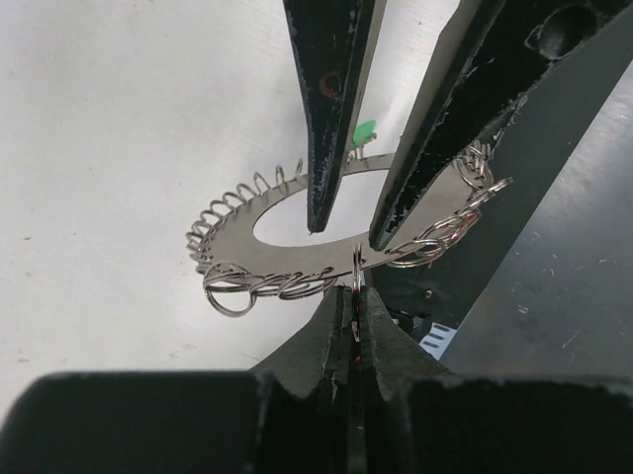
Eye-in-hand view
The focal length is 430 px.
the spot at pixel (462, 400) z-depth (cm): 3.1
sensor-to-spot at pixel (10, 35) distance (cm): 33.1
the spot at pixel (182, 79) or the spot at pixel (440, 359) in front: spot at pixel (182, 79)
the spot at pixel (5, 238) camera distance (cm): 39.1
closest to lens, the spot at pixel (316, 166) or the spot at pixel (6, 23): spot at pixel (316, 166)
